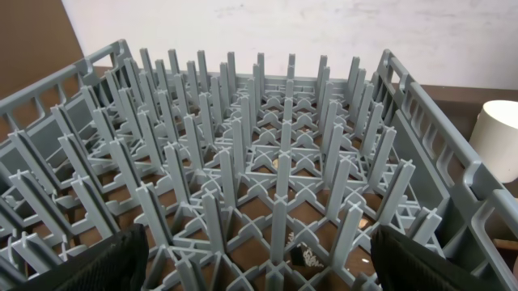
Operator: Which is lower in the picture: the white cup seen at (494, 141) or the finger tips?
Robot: the finger tips
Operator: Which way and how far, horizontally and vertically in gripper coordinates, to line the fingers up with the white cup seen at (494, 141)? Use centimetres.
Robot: right by 26 cm and down by 5 cm
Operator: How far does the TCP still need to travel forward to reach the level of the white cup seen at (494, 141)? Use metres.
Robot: 0.20 m
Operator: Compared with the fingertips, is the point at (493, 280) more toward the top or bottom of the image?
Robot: bottom
